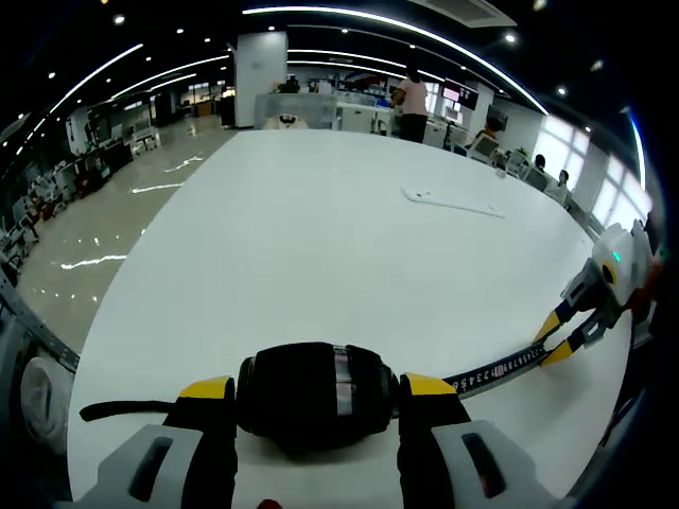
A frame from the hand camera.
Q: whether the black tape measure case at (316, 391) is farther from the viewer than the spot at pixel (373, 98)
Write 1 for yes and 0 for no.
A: 0
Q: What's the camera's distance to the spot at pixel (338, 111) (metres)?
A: 2.62 m.
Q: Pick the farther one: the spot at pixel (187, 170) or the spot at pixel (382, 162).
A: The spot at pixel (187, 170).
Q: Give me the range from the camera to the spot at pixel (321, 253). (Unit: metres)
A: 0.26 m.
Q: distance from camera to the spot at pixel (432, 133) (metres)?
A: 2.85 m.
